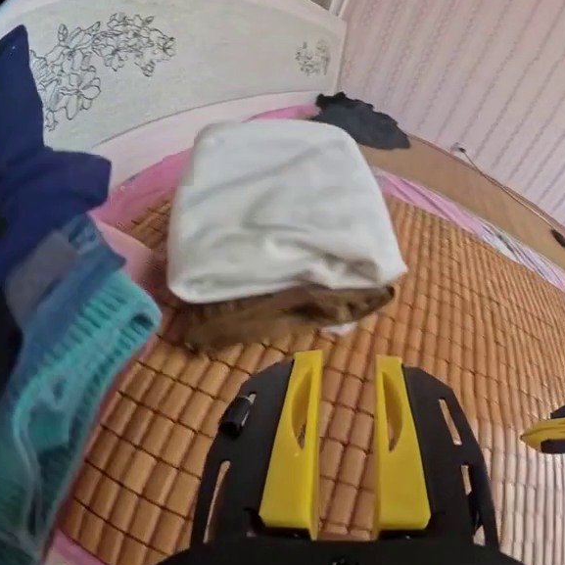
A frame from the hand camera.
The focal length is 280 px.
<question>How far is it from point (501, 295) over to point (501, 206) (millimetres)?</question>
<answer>738 millimetres</answer>
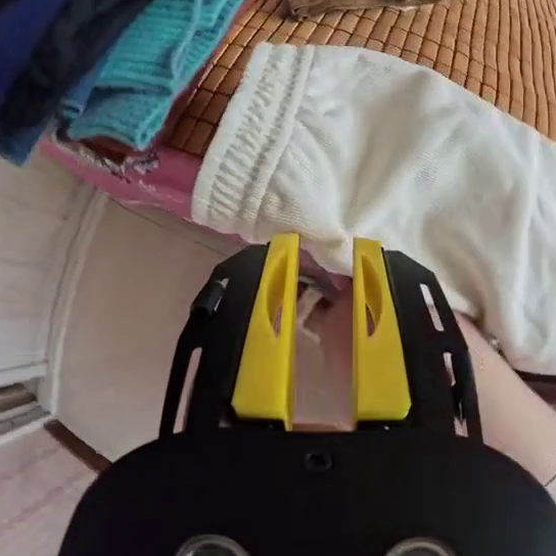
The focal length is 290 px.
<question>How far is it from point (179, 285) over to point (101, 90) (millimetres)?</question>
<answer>675 millimetres</answer>
